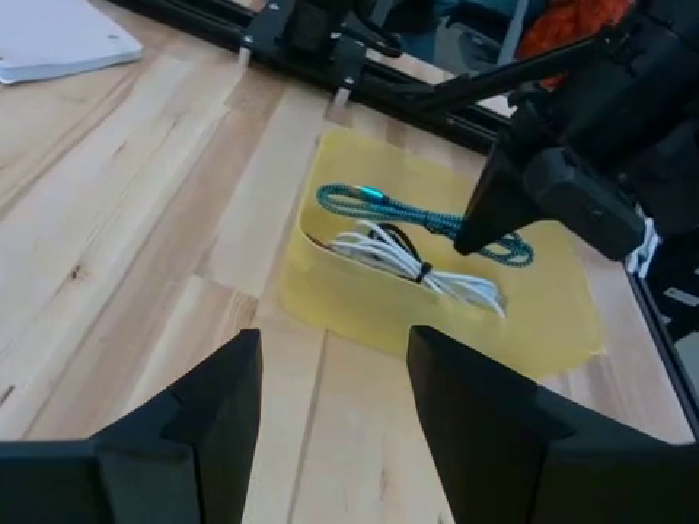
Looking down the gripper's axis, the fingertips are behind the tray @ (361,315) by 15 centimeters.
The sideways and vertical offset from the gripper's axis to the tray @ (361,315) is 3 centimeters to the right and 6 centimeters down.
